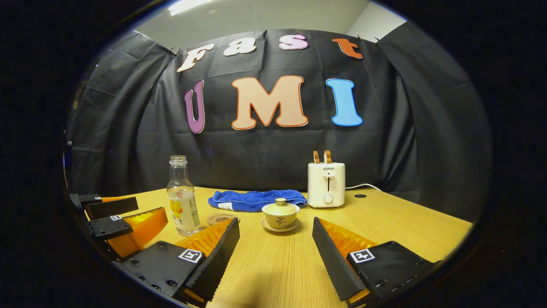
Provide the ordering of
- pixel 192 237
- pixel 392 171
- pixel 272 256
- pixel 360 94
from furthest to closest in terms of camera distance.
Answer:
pixel 360 94
pixel 392 171
pixel 272 256
pixel 192 237

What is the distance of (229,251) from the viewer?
0.096 metres

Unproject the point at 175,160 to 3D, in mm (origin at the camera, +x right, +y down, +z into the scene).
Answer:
(-208, 13, 252)

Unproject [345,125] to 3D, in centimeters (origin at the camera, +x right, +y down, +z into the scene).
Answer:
(35.2, -15.9, 62.4)

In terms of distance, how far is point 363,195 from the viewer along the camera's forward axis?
1.711 ft

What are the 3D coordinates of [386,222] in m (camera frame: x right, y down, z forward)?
(0.288, 0.197, 0.241)

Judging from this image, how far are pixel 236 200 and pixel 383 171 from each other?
71.6cm

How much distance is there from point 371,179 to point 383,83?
0.637 metres

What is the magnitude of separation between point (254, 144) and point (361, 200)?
0.565 m

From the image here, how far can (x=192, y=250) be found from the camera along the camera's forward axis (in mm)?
64

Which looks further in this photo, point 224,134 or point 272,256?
point 224,134

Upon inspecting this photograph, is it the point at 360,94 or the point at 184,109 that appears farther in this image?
the point at 184,109

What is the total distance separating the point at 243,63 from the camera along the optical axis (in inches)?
27.50

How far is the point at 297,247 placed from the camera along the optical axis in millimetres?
223

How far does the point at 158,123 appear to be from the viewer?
76.5 centimetres

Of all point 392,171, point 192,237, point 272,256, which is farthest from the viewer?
point 392,171

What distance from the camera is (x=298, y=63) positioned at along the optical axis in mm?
662

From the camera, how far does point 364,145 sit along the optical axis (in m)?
0.602

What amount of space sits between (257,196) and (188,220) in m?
0.322

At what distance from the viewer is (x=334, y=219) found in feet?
1.104

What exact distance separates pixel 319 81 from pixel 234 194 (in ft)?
2.418

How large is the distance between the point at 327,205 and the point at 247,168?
458mm

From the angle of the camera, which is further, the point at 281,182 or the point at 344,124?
the point at 281,182
